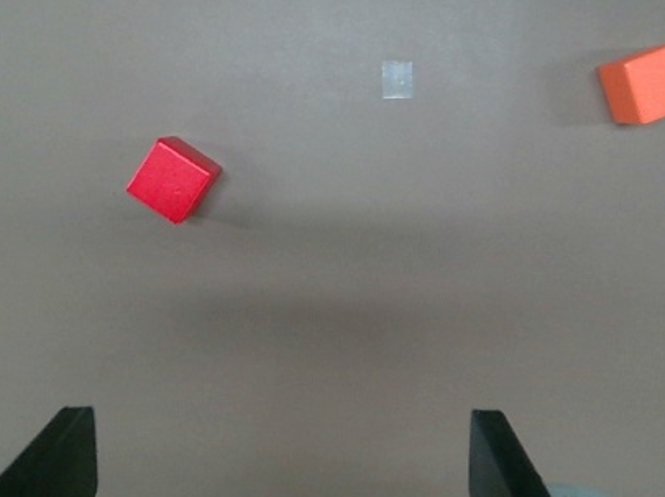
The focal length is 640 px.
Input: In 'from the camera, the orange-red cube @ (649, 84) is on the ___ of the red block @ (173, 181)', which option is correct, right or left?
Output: right
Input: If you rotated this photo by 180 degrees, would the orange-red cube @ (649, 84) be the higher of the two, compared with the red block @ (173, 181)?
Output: no
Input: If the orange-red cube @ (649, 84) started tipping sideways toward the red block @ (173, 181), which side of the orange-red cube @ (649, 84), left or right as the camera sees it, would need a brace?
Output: left
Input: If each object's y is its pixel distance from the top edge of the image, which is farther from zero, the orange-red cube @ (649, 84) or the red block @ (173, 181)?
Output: the red block
